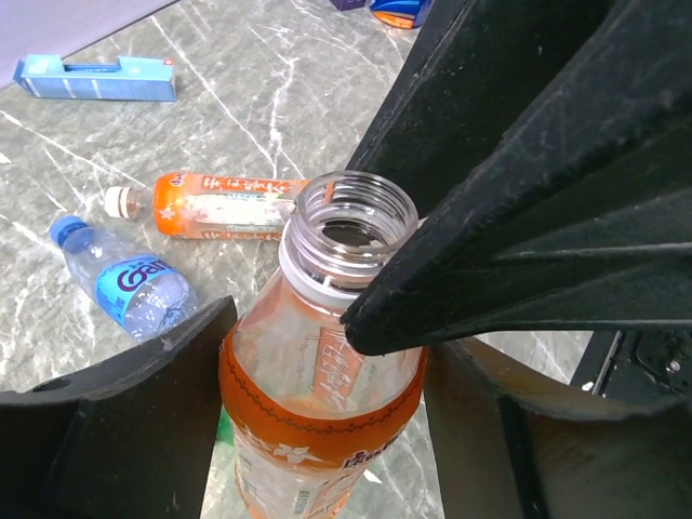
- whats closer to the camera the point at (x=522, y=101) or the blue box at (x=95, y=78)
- the point at (x=522, y=101)
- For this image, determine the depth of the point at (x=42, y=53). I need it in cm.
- around 52.1 cm
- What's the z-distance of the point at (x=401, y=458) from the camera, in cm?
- around 37.2 cm
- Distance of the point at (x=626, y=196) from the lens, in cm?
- around 6.4 cm
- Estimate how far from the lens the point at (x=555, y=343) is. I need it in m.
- around 0.446 m
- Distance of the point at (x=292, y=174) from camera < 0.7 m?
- yes
